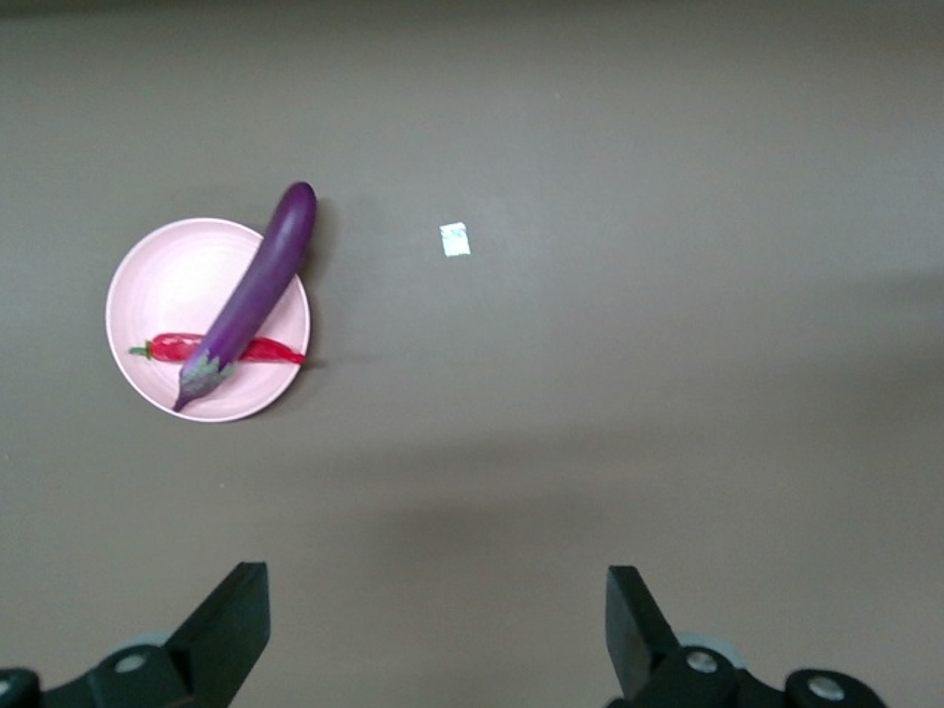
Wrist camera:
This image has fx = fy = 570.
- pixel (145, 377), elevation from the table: 0.02 m
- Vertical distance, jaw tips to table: 0.42 m
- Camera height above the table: 0.58 m
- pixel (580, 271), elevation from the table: 0.00 m
